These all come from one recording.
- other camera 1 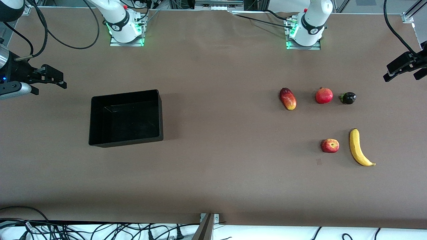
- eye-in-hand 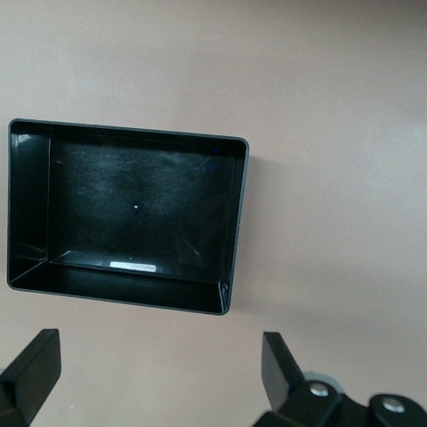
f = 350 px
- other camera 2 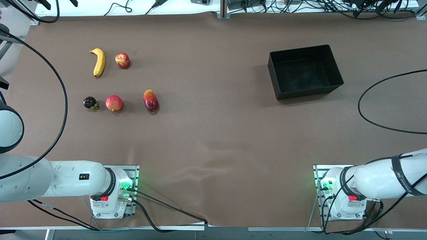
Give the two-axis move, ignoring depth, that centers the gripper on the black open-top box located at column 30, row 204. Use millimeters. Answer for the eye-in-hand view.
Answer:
222 to the left / 33 up
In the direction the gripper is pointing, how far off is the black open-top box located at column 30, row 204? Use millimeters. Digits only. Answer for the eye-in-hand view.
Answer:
361
